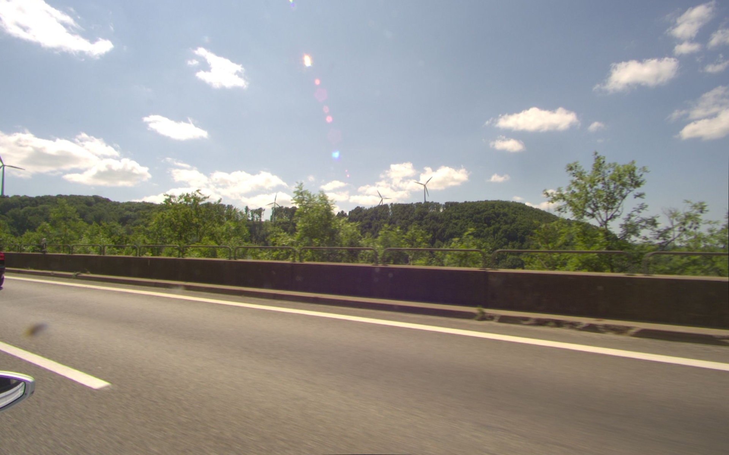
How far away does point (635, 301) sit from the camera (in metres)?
6.20

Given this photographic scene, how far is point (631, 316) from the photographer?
20.4ft

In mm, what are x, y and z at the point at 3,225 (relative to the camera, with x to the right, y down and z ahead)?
(-37913, -862, 39141)

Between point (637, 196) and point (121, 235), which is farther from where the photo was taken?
point (121, 235)

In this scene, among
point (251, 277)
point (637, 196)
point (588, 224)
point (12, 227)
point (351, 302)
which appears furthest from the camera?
point (12, 227)

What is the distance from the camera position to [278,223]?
21.9 m

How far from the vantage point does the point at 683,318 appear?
232 inches

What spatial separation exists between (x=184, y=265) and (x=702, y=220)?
20039mm

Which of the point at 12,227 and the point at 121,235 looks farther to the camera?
the point at 12,227

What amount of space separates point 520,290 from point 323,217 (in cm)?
1003

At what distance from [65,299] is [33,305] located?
784 mm

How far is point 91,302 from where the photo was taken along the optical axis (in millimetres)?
8872

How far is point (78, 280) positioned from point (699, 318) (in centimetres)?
1721

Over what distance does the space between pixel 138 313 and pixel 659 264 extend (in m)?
17.2

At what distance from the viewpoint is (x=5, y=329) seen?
6.18 metres

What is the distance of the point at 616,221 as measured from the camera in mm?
18261

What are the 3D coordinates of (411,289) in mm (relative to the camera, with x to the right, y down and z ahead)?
(1019, 1151, 8180)

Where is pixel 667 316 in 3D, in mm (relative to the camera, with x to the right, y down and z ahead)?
(4859, 1273, 5982)

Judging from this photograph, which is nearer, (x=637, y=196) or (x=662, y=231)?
(x=662, y=231)

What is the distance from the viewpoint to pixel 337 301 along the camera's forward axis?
27.3 ft

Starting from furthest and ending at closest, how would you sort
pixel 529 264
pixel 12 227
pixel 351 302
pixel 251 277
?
1. pixel 12 227
2. pixel 529 264
3. pixel 251 277
4. pixel 351 302

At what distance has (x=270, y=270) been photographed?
33.6 ft

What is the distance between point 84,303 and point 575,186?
21.1 meters
